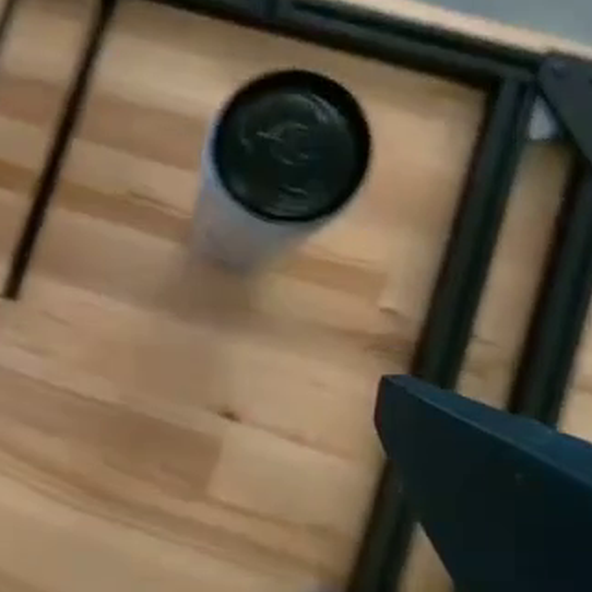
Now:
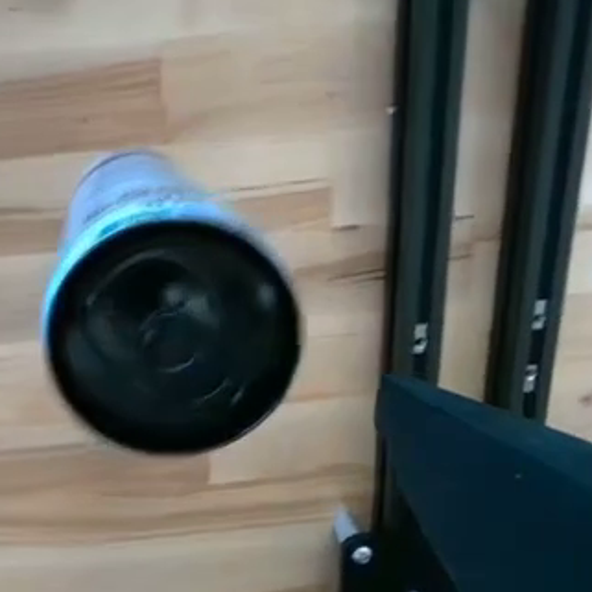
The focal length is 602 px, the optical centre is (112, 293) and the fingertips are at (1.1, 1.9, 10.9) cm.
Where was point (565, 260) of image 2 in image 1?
[559, 404]
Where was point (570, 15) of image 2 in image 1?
[589, 212]
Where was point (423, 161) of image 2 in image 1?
[461, 272]
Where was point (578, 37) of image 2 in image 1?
out of view
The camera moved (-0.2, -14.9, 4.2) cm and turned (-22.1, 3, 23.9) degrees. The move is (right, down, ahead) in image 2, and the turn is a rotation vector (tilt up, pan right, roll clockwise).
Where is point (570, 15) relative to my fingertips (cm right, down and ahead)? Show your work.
Same point in image 1: (589, 212)
Lens distortion: small
Corrected for the turn = (589, 212) rotated by (22.1, -3, -23.9) degrees = (496, -264)
Shift in y = -264 - 15 = -279 px
Pixels from centre = -264 - 293 = -557 px
Depth = (focal length × move down - pixels from centre × move ahead) / shift = (602 × (-14.9) - (-557) × 4.2) / (-279) = (-8969.8 - (-2339.4)) / (-279) = -6630.4 / (-279) = 23.8 cm
Right of the camera ≈ 18.3 cm
Down from the camera ≈ -11.2 cm
From the fingertips = (right, down, depth) - fingertips = (18.3, -11.2, 23.8) - (1.1, 1.9, 10.9) = (17.2, -13.1, 12.9) cm
If I closed now, would that point be between the fingertips? no
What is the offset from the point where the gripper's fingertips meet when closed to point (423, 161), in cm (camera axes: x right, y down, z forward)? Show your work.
Same point in image 1: (461, 272)
Lens distortion: small
Corrected for the turn = (461, 272) rotated by (22.1, -3, -23.9) degrees = (373, -122)
Shift in y = -122 - 161 = -283 px
Pixels from centre = -122 - 293 = -415 px
Depth = (focal length × move down - pixels from centre × move ahead) / shift = (602 × (-14.9) - (-415) × 4.2) / (-283) = (-8969.8 - (-1743)) / (-283) = -7226.8 / (-283) = 25.5 cm
Right of the camera ≈ 13.3 cm
Down from the camera ≈ -5.7 cm
From the fingertips = (right, down, depth) - fingertips = (13.3, -5.7, 25.5) - (1.1, 1.9, 10.9) = (12.2, -7.6, 14.6) cm
If I closed now, would that point be between the fingertips? no
